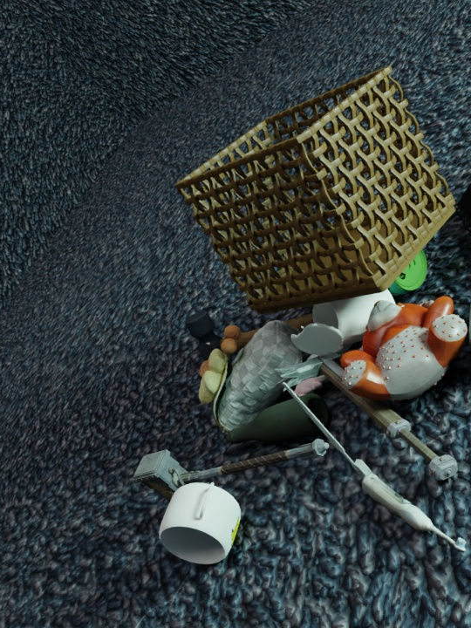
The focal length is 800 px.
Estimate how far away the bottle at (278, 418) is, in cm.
111.4
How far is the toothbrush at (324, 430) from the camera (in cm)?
90.2
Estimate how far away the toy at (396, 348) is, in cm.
100.5
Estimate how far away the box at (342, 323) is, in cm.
109.7
